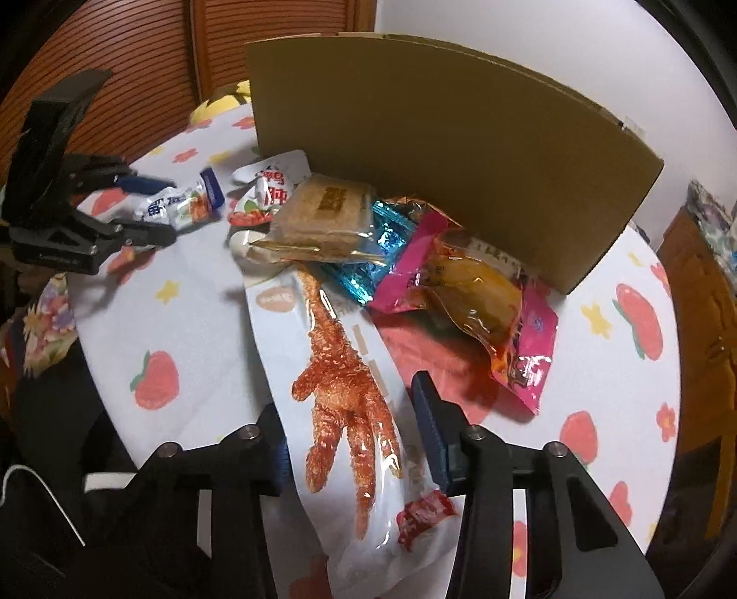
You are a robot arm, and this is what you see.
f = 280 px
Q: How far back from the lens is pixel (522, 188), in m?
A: roughly 0.133 m
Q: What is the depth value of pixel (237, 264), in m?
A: roughly 0.164 m
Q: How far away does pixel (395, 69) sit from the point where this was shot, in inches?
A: roughly 4.7 in
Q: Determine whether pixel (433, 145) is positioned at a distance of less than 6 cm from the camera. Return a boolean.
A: false
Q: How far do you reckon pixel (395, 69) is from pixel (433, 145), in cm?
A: roughly 5.3 cm
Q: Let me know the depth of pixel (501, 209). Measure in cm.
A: roughly 15.2 cm
